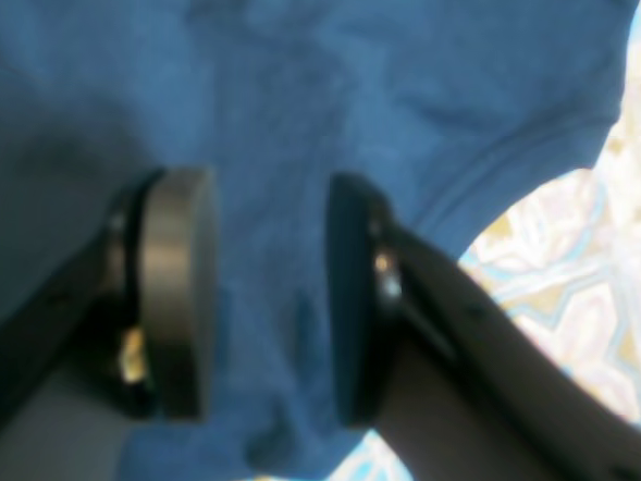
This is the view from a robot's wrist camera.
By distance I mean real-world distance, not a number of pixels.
> How far is it from pixel (305, 451) over to pixel (165, 461)? Answer in a sentence.
The real-world distance between pixel (305, 451) and pixel (165, 461) is approximately 5.5 cm.
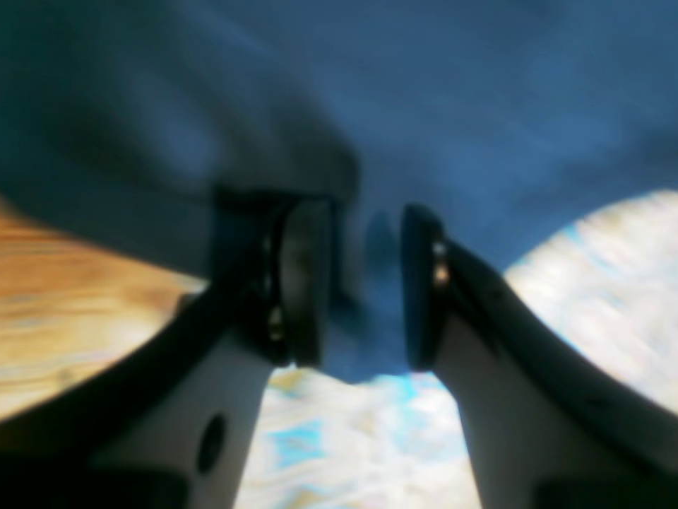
> How far is it from pixel (612, 294) over to pixel (542, 174)? Answer in a sentence.
The real-world distance between pixel (612, 294) and pixel (542, 174) is approximately 8.4 cm.
